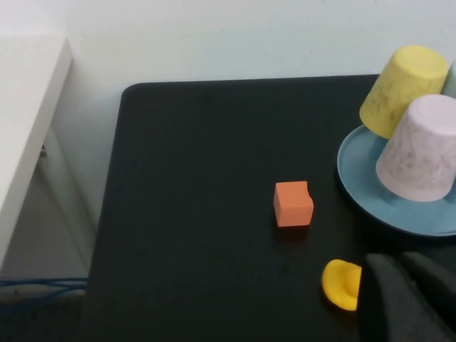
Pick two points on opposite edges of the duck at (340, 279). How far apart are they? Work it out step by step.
Actual size ≈ 5.3 cm
Endpoints: (337, 306), (343, 260)
Size in the image = √((343 − 337)² + (306 − 260)²) = 46 px
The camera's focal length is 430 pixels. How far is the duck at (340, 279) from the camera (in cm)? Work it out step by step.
Depth = focal length × actual size ÷ size in the image = 430 × 5.3 ÷ 46 = 49.5 cm
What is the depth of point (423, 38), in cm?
75.4
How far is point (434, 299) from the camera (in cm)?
9.6
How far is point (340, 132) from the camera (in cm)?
68.6
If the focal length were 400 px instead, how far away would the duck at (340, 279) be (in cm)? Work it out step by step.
Depth = focal length × actual size ÷ size in the image = 400 × 5.3 ÷ 46 = 46.1 cm
